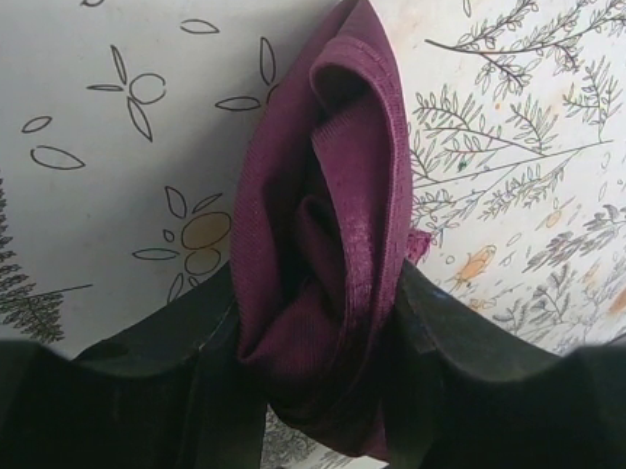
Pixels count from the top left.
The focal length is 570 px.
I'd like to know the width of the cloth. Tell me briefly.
3.3 cm wide.

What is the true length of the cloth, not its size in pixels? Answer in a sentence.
I'd say 8.6 cm.

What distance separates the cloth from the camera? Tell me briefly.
Depth: 11.1 cm.

